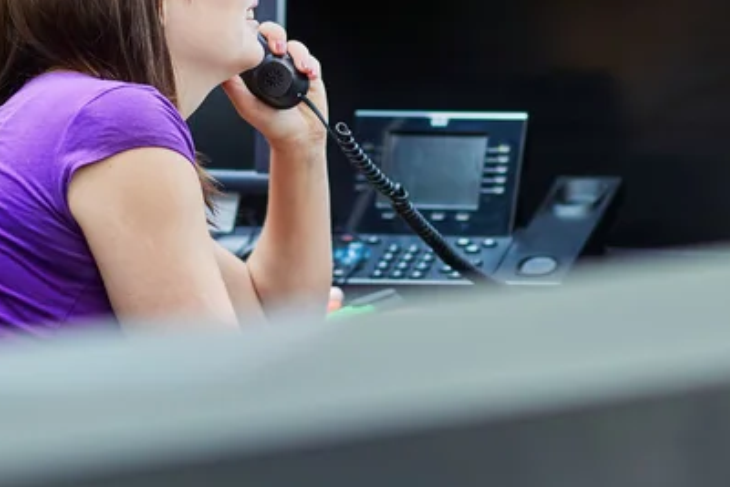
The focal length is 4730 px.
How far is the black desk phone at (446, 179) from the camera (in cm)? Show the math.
Edge pixels: (242, 77), (617, 191)
Real span across the line of sight: about 35.7 cm
Apparent span = sqrt((617 - 242)^2 + (191 - 77)^2) = 392 px
Depth = focal length * real span / apparent span = 4730 * 35.7 / 392 = 430.8 cm
